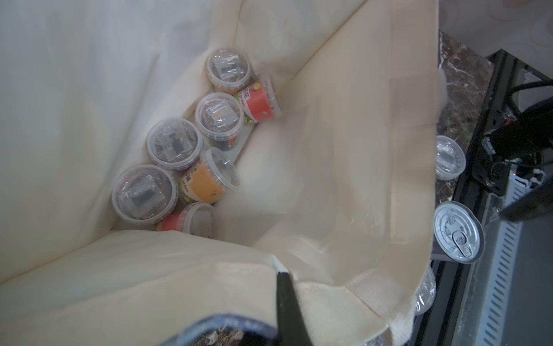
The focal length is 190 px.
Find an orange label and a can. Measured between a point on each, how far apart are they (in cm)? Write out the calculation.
Orange label: pixel (200, 188), depth ~ 24.3 cm
Can: pixel (458, 228), depth ~ 26.0 cm
Gap in the image plane ~ 34.5 cm
Depth gap = 26.0 - 24.3 = 1.7 cm
Straight-line distance = sqrt(gap in the image plane**2 + depth gap**2) = sqrt(34.5**2 + 1.7**2) = 34.5 cm
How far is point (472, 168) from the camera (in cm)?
38.6
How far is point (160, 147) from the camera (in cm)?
24.6
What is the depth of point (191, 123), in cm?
25.7
